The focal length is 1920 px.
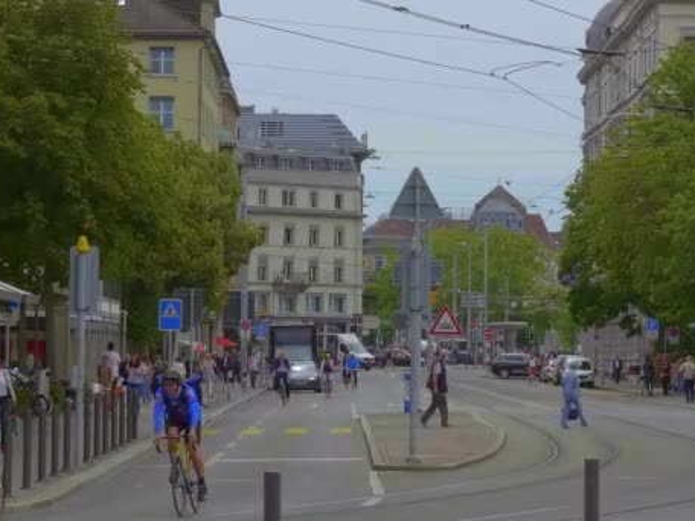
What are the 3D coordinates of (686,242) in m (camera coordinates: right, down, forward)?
(12.13, -0.63, 68.40)

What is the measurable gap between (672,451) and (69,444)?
1195 centimetres

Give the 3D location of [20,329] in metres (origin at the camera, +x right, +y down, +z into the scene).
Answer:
(-7.43, 1.58, 43.67)

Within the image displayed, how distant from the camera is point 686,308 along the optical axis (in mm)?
72324

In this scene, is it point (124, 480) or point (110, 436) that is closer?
point (124, 480)

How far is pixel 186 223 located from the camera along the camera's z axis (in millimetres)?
58044

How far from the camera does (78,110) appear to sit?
37.3 m

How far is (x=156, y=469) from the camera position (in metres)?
29.7

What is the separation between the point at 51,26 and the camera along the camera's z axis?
37.9 m

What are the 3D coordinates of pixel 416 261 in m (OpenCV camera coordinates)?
(1.07, 0.01, 29.55)

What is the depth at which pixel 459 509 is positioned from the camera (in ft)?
70.7

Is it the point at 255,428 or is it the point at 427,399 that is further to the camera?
the point at 427,399

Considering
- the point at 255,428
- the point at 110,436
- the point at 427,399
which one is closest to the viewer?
the point at 110,436

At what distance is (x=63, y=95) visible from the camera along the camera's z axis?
37.6 metres

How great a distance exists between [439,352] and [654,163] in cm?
3753

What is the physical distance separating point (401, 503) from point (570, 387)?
20.8m

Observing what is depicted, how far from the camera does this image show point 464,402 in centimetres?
6270

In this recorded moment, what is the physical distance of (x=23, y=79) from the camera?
37657mm

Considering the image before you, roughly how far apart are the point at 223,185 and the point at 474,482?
48800 millimetres

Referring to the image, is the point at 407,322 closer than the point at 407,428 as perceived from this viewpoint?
Yes

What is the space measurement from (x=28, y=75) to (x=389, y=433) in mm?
10045

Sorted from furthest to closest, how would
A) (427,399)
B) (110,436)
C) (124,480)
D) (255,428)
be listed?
(427,399)
(255,428)
(110,436)
(124,480)

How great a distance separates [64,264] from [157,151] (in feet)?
25.8
